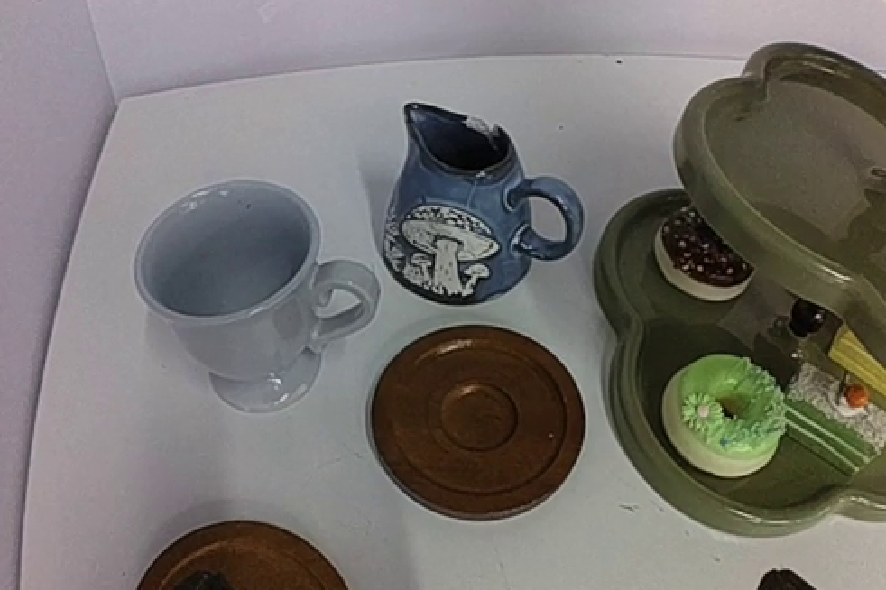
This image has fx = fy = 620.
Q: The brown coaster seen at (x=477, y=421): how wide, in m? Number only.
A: 0.110
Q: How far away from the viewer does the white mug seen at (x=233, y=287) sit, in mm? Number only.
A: 306
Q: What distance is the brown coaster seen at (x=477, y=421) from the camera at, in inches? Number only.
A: 12.3
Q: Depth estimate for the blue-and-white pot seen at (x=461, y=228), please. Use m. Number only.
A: 0.333
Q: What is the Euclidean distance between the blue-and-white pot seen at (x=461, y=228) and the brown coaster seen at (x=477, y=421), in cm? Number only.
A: 10.3
